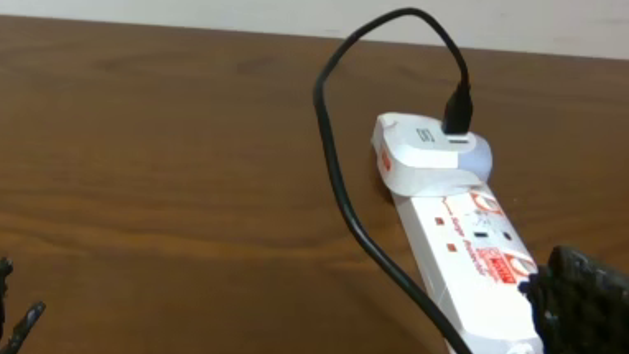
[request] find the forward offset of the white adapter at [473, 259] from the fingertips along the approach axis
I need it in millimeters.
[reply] 173 mm
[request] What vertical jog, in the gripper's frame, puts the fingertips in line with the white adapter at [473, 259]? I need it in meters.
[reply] down 0.135 m
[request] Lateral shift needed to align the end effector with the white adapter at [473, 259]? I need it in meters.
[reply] right 0.123 m
